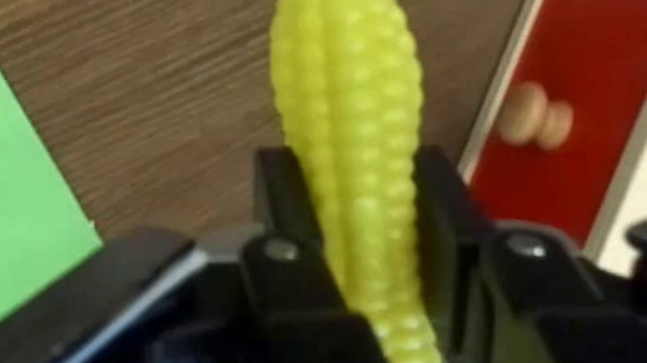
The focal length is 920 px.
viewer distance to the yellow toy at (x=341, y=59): 16.1 centimeters
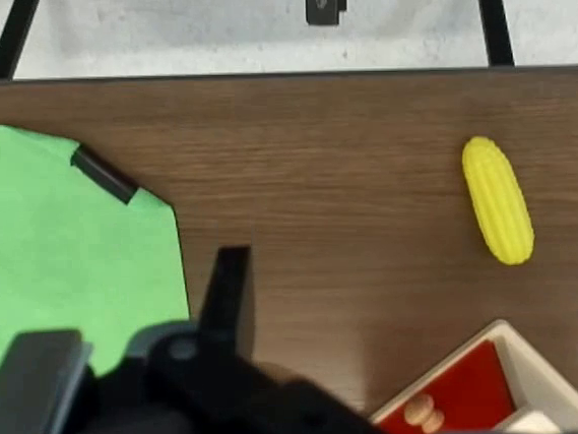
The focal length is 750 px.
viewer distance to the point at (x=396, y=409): 55.4 centimeters
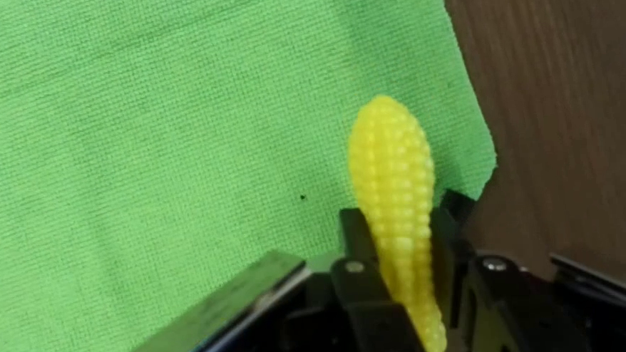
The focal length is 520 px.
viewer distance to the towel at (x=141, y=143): 20.2 centimeters
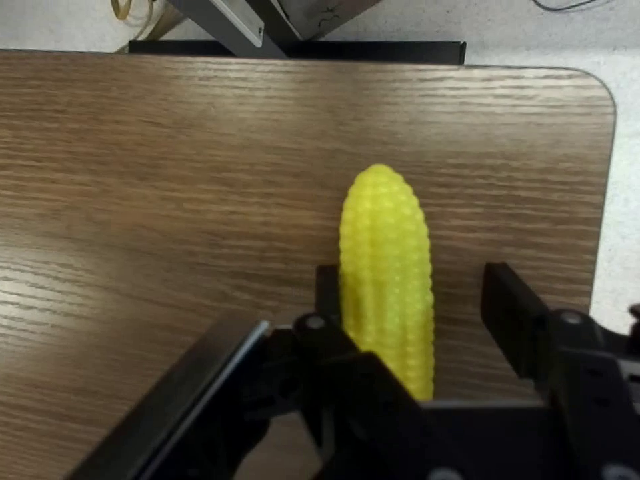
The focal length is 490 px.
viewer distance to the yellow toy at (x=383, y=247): 16.2 centimeters
